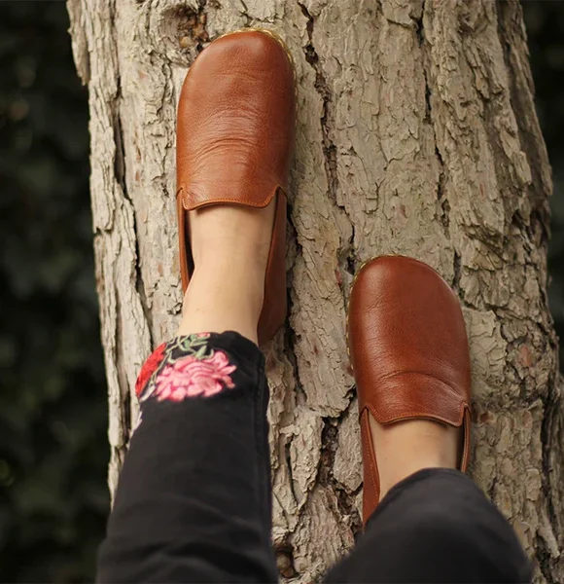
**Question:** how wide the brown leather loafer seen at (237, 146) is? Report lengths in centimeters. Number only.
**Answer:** 9.6

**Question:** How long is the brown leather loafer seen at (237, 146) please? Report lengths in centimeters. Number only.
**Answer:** 25.5

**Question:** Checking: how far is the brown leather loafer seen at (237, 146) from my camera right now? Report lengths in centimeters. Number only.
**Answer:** 90.3

